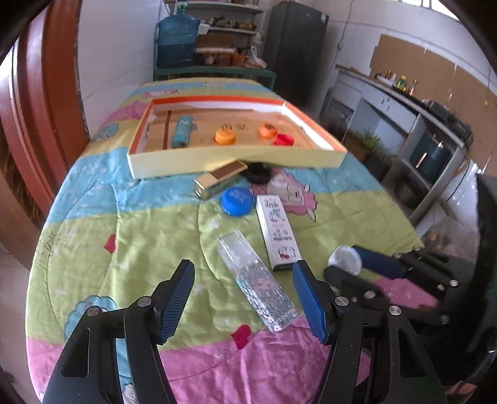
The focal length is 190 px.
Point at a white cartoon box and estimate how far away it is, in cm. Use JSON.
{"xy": [277, 231], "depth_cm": 16.2}
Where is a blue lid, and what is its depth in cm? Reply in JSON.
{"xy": [235, 200], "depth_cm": 17.7}
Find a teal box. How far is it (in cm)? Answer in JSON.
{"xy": [182, 130], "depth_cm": 24.7}
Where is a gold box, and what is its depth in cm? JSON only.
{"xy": [219, 181], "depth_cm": 18.7}
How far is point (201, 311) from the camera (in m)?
0.118
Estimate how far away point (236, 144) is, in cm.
26.6
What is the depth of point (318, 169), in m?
0.260
